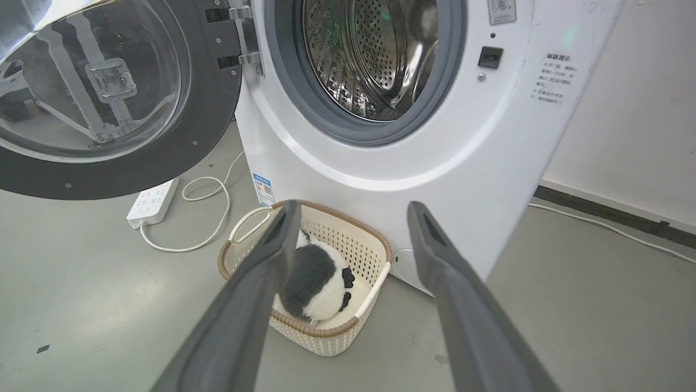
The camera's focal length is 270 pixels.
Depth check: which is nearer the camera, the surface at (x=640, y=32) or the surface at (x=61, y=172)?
The surface at (x=61, y=172)
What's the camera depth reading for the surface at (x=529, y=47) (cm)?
Around 25.7 centimeters
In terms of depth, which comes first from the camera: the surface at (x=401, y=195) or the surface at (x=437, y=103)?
The surface at (x=437, y=103)
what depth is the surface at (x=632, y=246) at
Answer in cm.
Around 67.5 centimeters
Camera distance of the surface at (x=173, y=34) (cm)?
Around 38.1 centimeters
